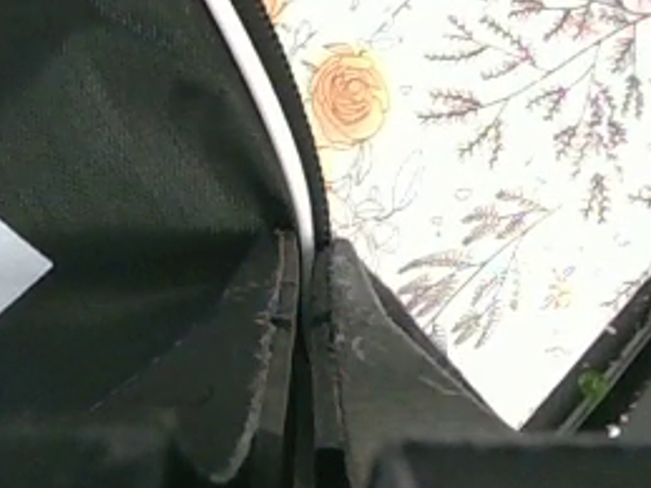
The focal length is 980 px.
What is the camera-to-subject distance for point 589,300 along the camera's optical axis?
0.325 m

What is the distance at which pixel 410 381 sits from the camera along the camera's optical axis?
0.303 ft

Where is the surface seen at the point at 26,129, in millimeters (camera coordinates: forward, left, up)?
(149, 46, 18)

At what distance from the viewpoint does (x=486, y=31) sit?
30.9 cm

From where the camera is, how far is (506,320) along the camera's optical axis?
1.006 ft

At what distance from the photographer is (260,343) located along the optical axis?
0.102 m

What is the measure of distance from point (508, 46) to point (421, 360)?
0.234 m

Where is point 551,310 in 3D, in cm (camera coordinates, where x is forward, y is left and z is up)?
(31.6, -7.2, -2.1)

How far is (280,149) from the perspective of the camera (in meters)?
0.143

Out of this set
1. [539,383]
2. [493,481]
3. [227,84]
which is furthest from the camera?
[539,383]

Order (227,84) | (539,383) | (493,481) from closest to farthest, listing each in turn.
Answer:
(493,481)
(227,84)
(539,383)

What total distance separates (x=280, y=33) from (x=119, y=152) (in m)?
0.132

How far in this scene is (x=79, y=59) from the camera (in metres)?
0.146

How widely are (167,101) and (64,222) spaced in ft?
0.081

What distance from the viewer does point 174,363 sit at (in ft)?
0.317

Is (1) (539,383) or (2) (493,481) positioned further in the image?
(1) (539,383)

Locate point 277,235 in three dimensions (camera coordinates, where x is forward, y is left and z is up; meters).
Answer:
(0.144, 0.007, 0.001)

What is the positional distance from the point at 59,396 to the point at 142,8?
62 millimetres

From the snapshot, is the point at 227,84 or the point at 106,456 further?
the point at 227,84

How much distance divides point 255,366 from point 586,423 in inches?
9.91

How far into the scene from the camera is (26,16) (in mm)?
145

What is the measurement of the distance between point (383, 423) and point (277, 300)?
36 millimetres

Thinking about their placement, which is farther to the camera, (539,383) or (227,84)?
(539,383)
